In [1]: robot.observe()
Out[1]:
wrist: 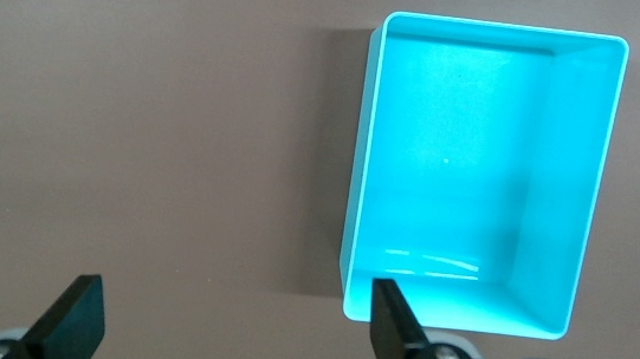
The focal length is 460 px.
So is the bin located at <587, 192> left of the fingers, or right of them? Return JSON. {"estimate": "right"}
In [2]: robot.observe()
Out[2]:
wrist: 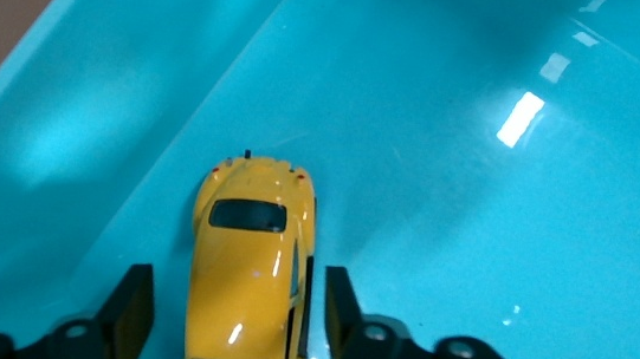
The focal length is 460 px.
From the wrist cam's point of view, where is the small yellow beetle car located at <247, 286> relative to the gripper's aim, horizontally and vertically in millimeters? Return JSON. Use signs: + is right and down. {"right_mm": 3, "down_mm": -8}
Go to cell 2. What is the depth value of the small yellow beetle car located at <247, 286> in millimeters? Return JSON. {"estimate_mm": 148}
